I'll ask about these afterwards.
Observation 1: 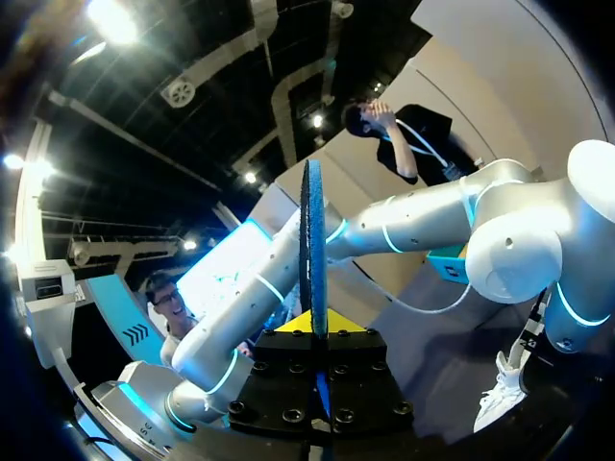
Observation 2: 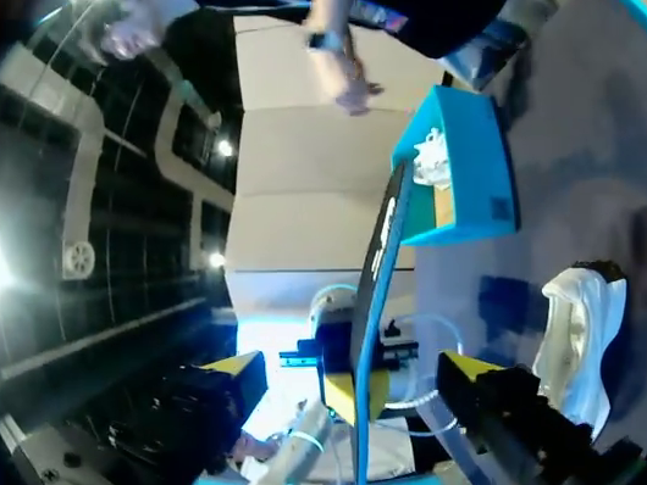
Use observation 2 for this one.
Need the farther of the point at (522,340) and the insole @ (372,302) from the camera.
The point at (522,340)
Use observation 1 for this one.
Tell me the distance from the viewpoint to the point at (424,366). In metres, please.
0.47 m
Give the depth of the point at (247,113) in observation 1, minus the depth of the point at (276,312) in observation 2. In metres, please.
1.82 m
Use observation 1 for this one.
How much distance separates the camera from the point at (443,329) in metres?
0.53 m
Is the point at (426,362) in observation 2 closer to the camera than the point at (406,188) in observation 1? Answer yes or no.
Yes
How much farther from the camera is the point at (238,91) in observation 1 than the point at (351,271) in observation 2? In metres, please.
1.34 m
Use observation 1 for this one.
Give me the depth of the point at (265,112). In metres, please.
4.19 m
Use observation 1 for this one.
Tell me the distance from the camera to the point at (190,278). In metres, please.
1.51 m
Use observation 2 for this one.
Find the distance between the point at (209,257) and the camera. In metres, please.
5.64 m
